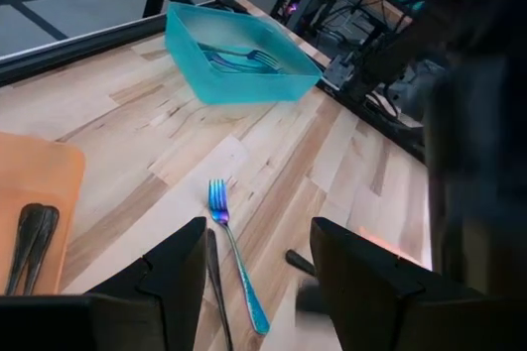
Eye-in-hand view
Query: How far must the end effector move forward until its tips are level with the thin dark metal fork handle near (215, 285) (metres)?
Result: Approximately 0.175 m.
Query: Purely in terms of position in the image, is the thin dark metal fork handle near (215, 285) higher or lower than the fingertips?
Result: In the image, the thin dark metal fork handle near (215, 285) appears lower than the fingertips.
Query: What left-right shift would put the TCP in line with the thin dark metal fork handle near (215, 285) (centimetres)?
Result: 2.5 cm to the left or so.
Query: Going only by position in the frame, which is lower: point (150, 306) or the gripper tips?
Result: In the frame, point (150, 306) appears lower than the gripper tips.
